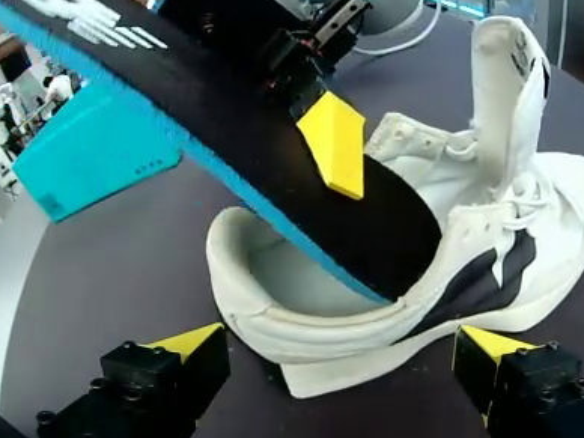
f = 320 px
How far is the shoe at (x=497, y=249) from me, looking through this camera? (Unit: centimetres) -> Somewhere near 13 cm.
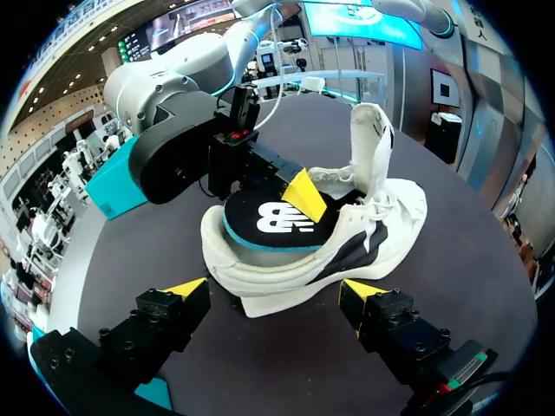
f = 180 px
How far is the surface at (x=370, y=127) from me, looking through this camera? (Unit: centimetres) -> Somewhere near 13 cm.
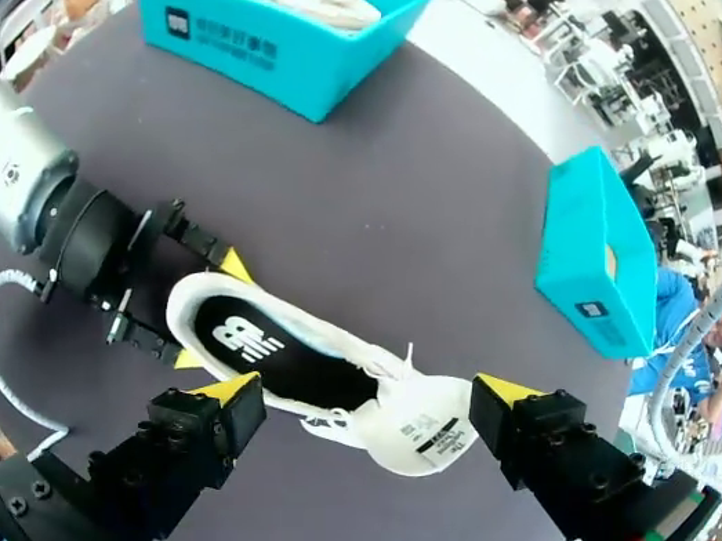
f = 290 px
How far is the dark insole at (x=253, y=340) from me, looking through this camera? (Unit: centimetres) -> Somewhere near 24 cm.
